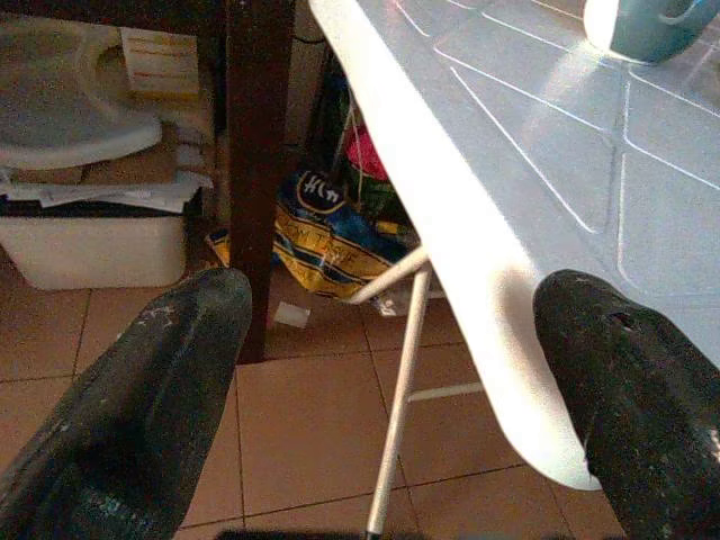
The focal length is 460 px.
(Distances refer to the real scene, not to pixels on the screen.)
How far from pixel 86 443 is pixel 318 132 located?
1.121 metres

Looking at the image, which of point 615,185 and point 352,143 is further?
point 352,143

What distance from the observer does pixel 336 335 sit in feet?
3.148

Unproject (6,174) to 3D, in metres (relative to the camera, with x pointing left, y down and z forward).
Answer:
(0.594, -0.161, 0.751)

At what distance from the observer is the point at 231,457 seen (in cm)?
77.3

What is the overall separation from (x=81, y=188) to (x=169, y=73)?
0.284 metres

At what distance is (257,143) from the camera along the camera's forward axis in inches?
21.09

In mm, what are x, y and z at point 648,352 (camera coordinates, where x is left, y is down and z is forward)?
(-44, 12, 70)

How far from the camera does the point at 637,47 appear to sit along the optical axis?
301 mm

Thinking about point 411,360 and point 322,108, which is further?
point 322,108

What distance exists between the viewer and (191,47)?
85.1cm

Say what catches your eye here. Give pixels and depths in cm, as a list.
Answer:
- tiled floor [294, 440]: 81.1 cm

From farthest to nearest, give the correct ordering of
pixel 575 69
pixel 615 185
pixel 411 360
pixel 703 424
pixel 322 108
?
pixel 322 108 > pixel 411 360 > pixel 575 69 > pixel 615 185 > pixel 703 424

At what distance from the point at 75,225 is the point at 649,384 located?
916 mm

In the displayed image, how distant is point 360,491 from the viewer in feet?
2.556

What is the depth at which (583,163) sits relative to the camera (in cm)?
19.8

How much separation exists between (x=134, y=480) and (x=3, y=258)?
43.88 inches

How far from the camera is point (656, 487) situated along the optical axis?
64 mm
